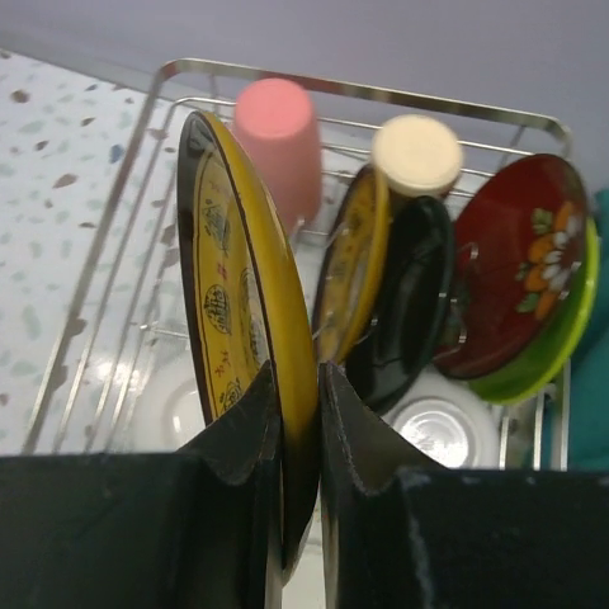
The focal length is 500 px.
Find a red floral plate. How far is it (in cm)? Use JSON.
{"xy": [520, 229], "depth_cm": 33.4}
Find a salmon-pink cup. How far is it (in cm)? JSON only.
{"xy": [275, 127], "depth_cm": 32.4}
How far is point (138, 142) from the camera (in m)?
0.368
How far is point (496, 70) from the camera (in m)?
0.369
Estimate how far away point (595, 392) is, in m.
0.352
